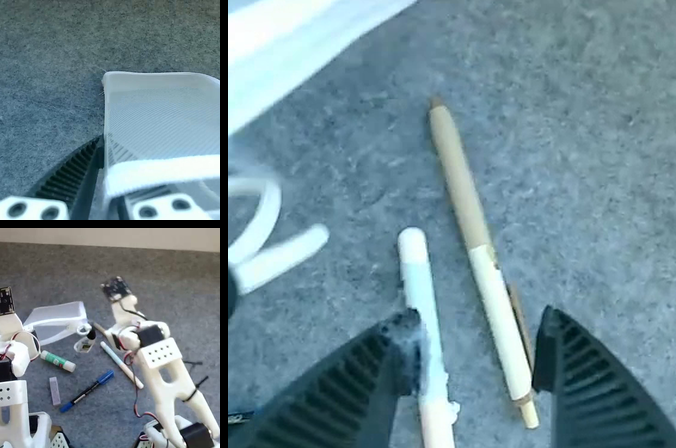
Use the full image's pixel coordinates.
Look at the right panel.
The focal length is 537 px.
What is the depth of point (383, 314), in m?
0.226
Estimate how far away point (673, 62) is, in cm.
24.7
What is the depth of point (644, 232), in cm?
23.9
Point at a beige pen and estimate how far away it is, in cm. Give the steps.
Pixel: (476, 246)
Edges: (439, 103), (536, 427)
Size in pixels = √((536 − 439)² + (427 − 103)²) = 338 px
Actual size ≈ 14.2 cm
Depth = focal length × actual size / size in pixels = 537 × 14.2 / 338 = 22.6 cm
